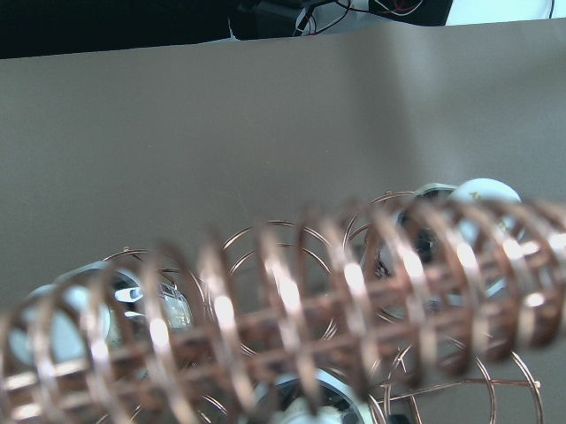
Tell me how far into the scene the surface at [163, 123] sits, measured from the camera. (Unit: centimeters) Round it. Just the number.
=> 42
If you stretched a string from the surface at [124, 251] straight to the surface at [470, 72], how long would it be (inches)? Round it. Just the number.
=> 16
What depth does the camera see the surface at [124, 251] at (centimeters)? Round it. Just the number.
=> 37
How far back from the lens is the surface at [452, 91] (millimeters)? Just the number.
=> 429
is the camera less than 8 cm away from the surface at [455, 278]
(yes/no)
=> No
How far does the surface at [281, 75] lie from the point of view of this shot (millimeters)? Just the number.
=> 439
